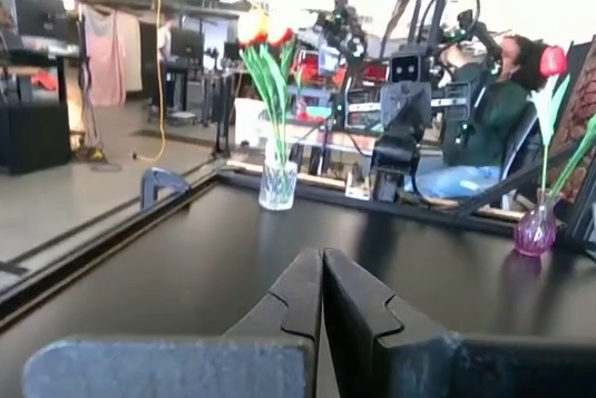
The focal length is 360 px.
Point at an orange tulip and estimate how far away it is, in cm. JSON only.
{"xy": [252, 20], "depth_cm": 54.9}
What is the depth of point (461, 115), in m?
0.54
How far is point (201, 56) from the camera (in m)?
5.07
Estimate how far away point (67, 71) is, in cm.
376.3
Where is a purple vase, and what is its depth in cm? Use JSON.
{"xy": [535, 232], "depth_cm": 59.7}
